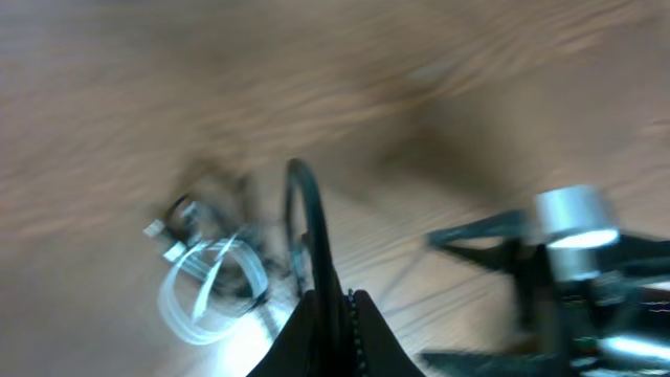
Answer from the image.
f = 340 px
What's the depth to the surface at [548, 194] in centimeters? Return JSON.
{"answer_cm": 19.9}
Next, the distance between the surface at [488, 100] and the surface at [142, 143]. Measure in centimeters. Return JSON.
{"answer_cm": 46.1}
Need depth of the surface at [488, 100] from the camera. Measure in centimeters. Return JSON.
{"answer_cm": 49.8}
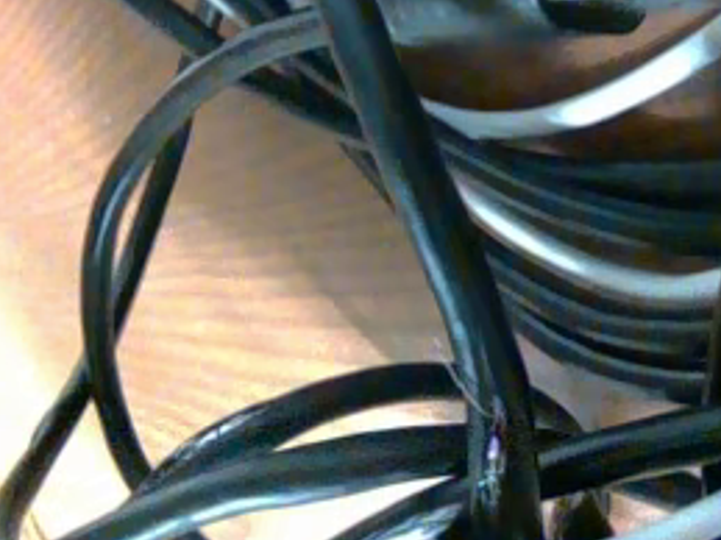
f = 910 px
What's the depth to the surface at [530, 494] in centimeters? Return JSON.
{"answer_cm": 8.3}
Next, the distance between the surface at [666, 455] and the surface at [432, 235]. Measure in centimeters. Return JSON.
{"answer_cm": 2.9}
Need depth of the surface at [182, 421] from the camera. Measure in centimeters. Return JSON.
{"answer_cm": 28.5}
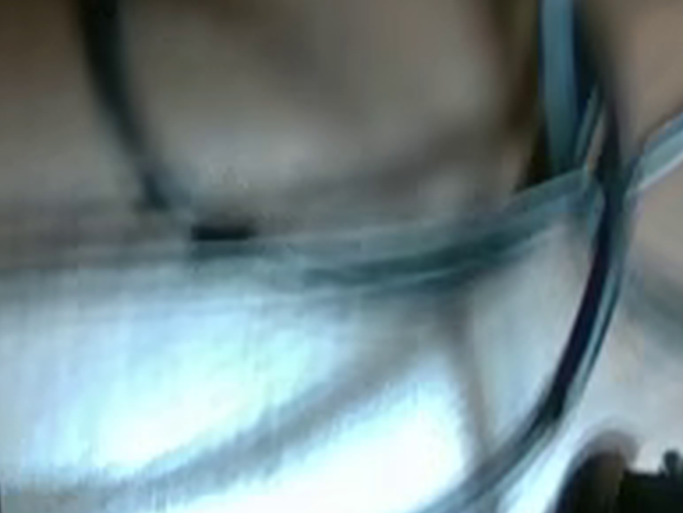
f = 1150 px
What's the depth to the surface at [235, 76] in centimeters? Return JSON.
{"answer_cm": 15.6}
Next, the distance between the surface at [348, 497] and the surface at [511, 175]. Measure in centimeters. Return JSON.
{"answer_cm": 5.4}
Need depth of the surface at [511, 175] from the camera. Measure in centimeters. Return JSON.
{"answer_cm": 17.1}
